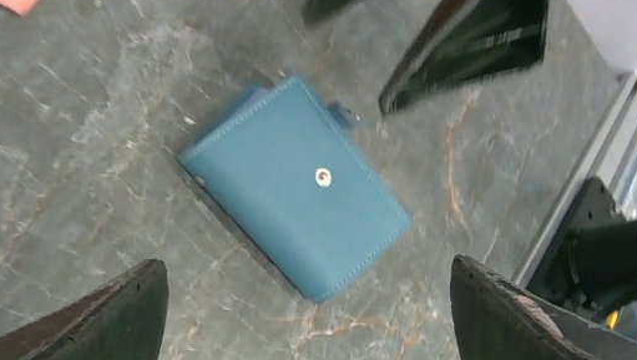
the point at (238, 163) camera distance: 11 inches
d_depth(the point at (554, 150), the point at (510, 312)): 15 inches
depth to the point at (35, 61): 10 inches
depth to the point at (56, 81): 10 inches
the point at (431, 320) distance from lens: 14 inches
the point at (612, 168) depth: 21 inches
